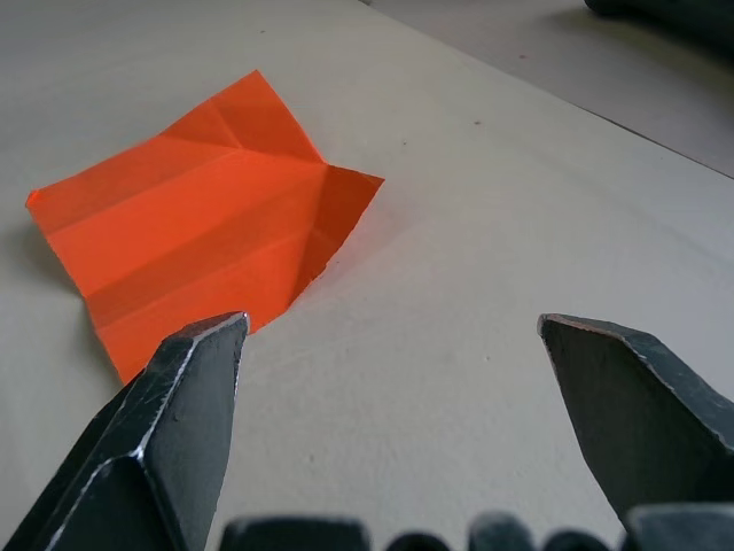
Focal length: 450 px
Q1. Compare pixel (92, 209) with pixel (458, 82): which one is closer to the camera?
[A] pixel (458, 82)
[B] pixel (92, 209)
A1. B

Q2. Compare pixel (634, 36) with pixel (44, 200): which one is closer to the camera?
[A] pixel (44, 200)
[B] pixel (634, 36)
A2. A

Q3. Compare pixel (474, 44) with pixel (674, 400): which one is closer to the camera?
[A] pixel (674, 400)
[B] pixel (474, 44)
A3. A

